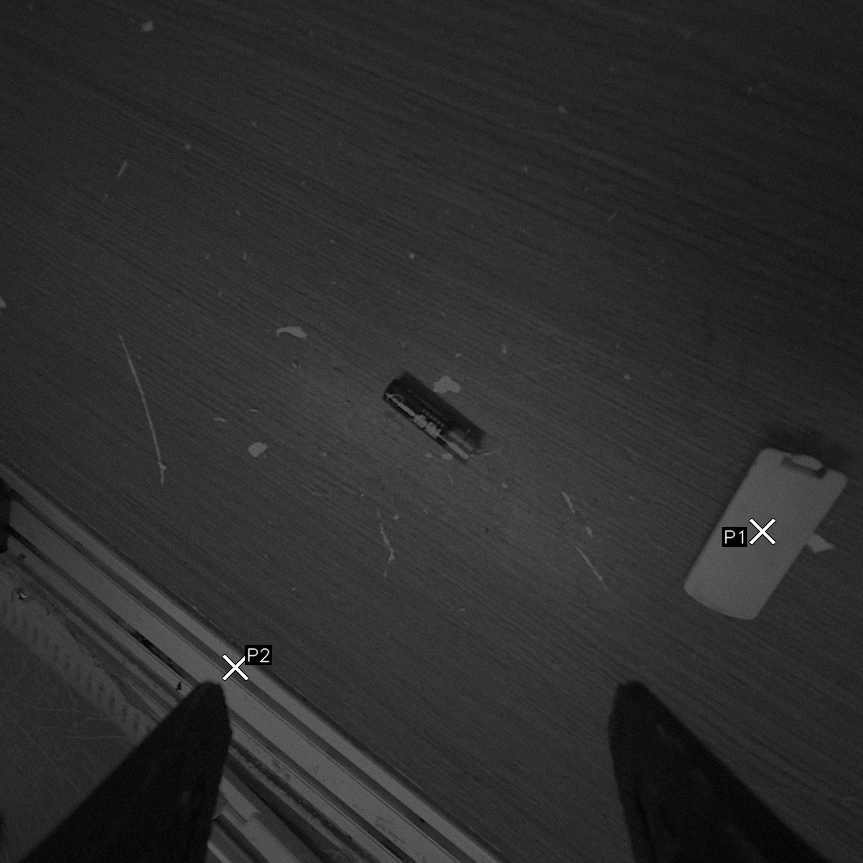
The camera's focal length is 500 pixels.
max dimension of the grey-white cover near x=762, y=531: 6.2 cm
